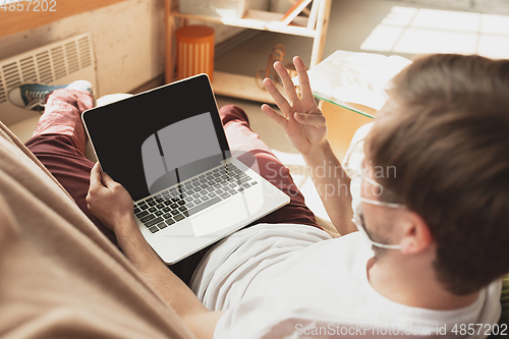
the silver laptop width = 0.3 meters
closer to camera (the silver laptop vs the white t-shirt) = the white t-shirt
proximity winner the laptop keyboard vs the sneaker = the laptop keyboard
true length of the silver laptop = 0.4 meters
